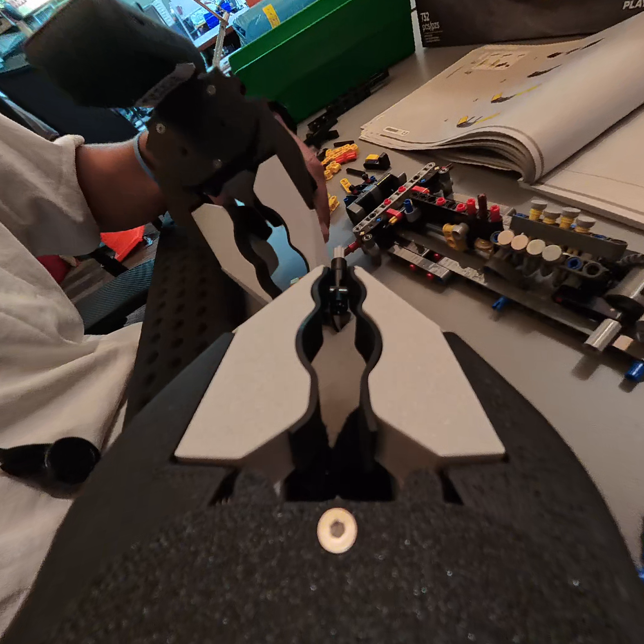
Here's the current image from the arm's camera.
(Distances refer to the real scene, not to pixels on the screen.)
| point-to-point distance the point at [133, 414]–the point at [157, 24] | 9 inches. |
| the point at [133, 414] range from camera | 10 inches. |
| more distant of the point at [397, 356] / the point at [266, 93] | The point at [266, 93]. |
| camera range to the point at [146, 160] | 13 inches. |
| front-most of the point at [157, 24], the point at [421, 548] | The point at [421, 548]. |
